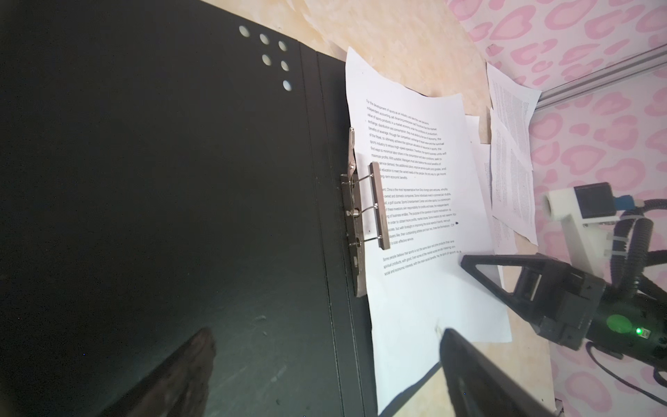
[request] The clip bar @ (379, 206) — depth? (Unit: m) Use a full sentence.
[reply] In this image, the depth of the clip bar @ (379, 206) is roughly 0.192 m.
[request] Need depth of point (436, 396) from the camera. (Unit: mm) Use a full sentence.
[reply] Point (436, 396) is at a depth of 253 mm.
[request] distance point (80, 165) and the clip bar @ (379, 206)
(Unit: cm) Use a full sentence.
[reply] The real-world distance between point (80, 165) and the clip bar @ (379, 206) is approximately 17.9 cm.
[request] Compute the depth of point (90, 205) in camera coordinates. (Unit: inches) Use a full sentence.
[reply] From the viewpoint of this photo, point (90, 205) is 4.2 in away.
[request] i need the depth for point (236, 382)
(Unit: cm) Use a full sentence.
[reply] Relative to the camera, point (236, 382) sits at a depth of 13.5 cm.
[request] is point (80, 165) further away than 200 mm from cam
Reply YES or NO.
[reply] NO
